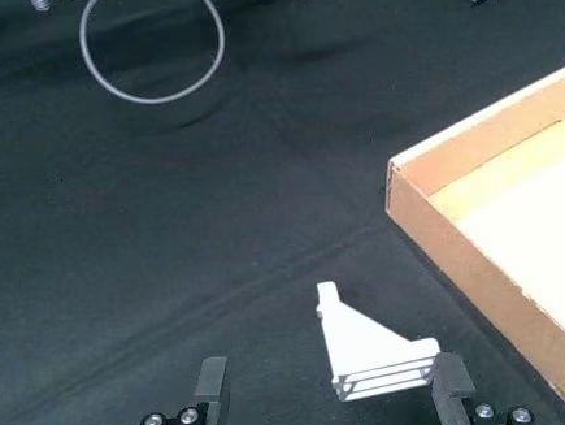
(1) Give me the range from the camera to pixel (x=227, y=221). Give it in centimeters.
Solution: 28.3 centimetres
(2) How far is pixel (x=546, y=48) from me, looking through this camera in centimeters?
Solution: 35.7 centimetres
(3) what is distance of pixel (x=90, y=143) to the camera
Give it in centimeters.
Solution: 33.1 centimetres
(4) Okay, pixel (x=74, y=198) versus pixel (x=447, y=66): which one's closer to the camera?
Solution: pixel (x=74, y=198)
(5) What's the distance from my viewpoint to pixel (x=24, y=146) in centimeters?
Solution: 33.4 centimetres
